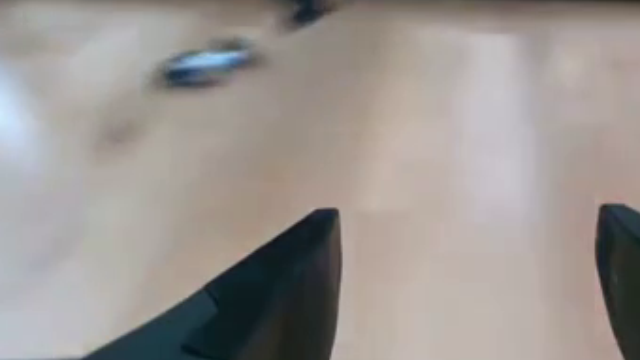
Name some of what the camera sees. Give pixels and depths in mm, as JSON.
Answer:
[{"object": "batteries", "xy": [209, 61], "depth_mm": 430}]

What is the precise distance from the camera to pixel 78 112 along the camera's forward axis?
16.33 inches

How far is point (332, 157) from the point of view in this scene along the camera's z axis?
0.36 metres

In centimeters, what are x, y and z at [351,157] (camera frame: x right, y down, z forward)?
(1.9, -1.4, 35.4)

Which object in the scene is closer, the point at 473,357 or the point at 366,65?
the point at 473,357

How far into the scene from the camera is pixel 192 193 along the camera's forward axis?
13.67 inches

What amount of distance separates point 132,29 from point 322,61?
163 mm

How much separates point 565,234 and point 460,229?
2.09 inches

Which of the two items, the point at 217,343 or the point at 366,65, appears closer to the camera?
the point at 217,343

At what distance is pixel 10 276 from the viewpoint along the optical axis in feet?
1.04

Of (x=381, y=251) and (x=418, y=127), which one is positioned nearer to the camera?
(x=381, y=251)

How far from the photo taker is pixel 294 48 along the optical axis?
451mm

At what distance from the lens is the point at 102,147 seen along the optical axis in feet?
1.26

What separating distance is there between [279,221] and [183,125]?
0.357ft

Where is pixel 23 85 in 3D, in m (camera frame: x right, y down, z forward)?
(-0.200, -0.066, 0.447)

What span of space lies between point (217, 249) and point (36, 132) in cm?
16.5

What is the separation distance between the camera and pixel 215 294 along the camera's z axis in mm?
75

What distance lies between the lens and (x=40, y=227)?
1.118 feet
